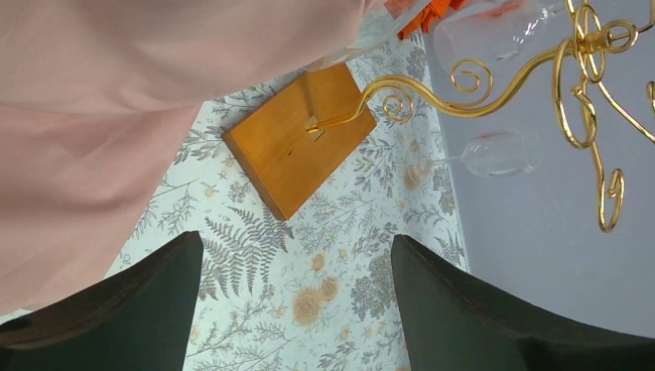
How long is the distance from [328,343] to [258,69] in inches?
15.86

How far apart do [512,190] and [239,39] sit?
678 mm

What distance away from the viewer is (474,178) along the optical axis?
2.616ft

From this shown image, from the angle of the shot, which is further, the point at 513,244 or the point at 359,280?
the point at 513,244

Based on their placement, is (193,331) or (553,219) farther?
(553,219)

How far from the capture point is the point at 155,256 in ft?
0.385

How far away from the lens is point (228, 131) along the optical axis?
0.455 meters

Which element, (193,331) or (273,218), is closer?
(193,331)

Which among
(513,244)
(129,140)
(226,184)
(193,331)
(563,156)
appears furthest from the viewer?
(513,244)

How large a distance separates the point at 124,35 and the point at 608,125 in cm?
69.0

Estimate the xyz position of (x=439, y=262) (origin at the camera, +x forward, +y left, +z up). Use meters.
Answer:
(0.116, -0.030, -0.020)

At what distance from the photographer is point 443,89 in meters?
0.785

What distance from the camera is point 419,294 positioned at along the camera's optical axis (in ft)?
0.385

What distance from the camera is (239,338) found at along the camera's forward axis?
458 millimetres

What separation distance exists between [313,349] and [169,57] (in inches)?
16.22

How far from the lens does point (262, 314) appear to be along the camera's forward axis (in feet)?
1.577

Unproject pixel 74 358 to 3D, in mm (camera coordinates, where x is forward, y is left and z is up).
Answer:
(64, 39, -27)

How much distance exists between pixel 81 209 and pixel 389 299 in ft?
1.453

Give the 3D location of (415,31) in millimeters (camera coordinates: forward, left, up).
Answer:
(740, -148, 259)

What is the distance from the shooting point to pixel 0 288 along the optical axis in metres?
0.278

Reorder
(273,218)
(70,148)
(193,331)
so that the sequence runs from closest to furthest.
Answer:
(70,148), (193,331), (273,218)

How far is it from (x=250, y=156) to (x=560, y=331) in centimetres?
41.5

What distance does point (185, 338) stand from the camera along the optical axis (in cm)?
12.8
